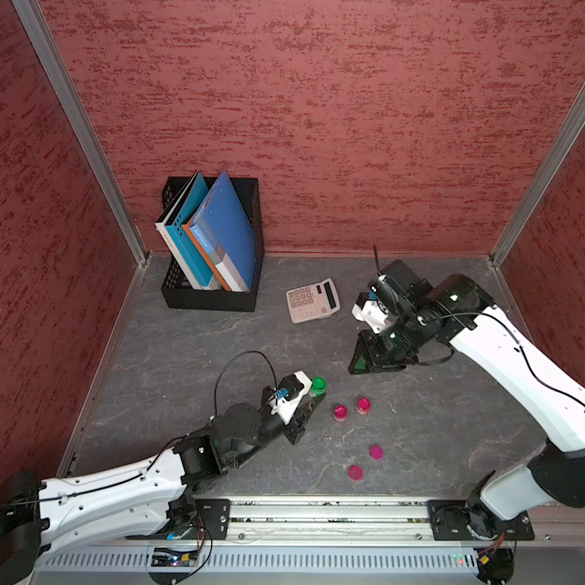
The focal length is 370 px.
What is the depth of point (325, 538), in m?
0.74
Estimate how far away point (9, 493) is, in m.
0.45
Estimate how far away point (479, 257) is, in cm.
122.8
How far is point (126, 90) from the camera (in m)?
0.86
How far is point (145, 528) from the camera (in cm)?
60.8
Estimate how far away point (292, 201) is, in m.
1.10
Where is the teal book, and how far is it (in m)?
(196, 190), 0.963 m
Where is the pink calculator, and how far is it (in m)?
(312, 302), 1.091 m
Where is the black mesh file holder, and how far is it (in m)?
(177, 286), 1.137 m
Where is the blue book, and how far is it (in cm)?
(224, 229), 106.3 cm
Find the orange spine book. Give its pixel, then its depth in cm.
(187, 227), 87.9 cm
